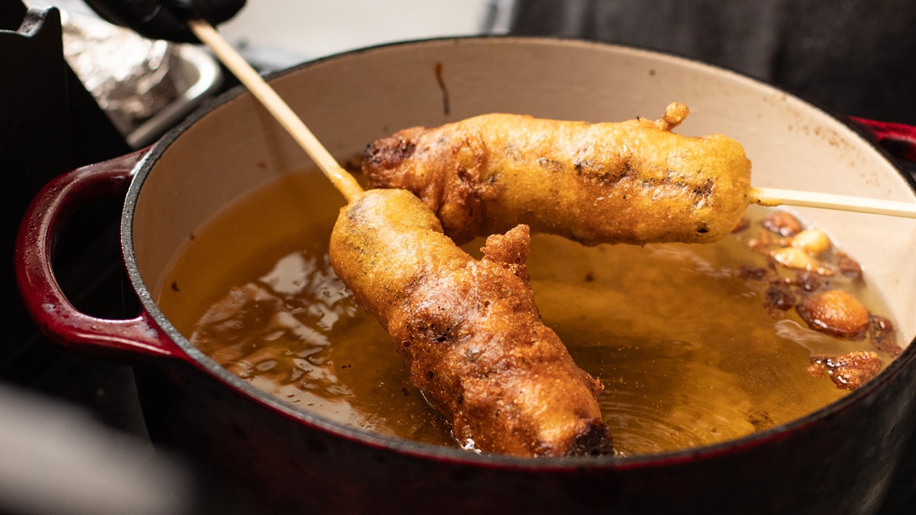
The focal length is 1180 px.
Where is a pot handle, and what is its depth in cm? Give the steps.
Pixel: (46, 282)
Edge pixels: (58, 176), (99, 354)
Size in pixels = sqrt((99 - 58)^2 + (354 - 176)^2) = 183 px
Real size: about 5.3 cm
Distance = focal length * real size / size in pixels = 1180 * 5.3 / 183 = 34.2 cm
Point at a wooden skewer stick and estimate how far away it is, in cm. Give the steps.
Pixel: (277, 109)
Edge pixels: (193, 19), (356, 195)
Size in pixels = sqrt((356 - 193)^2 + (195 - 19)^2) = 240 px
Real size: about 8.6 cm
Distance = focal length * real size / size in pixels = 1180 * 8.6 / 240 = 42.3 cm
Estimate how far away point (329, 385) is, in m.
0.384
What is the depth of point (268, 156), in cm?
46.6
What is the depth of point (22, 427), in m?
0.237
